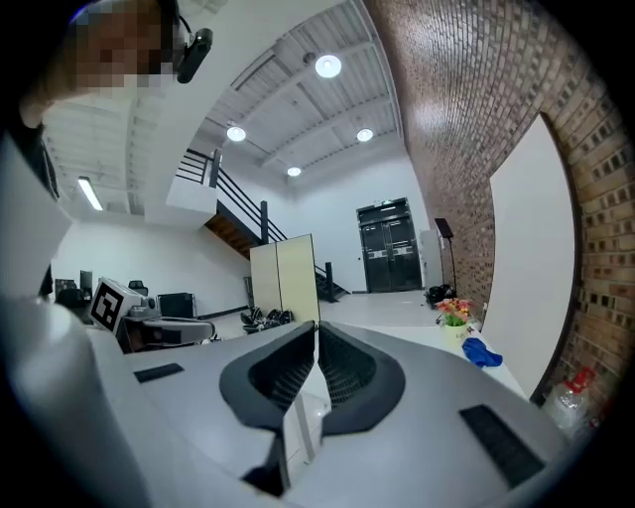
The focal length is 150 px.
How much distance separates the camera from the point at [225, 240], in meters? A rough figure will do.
about 4.30 m
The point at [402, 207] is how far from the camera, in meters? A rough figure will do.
about 4.90 m
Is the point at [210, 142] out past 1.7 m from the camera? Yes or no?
yes
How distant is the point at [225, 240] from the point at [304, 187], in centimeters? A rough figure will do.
about 448 cm
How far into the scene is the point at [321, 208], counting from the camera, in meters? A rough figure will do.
about 6.46 m
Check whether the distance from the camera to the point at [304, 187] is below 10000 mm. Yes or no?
yes
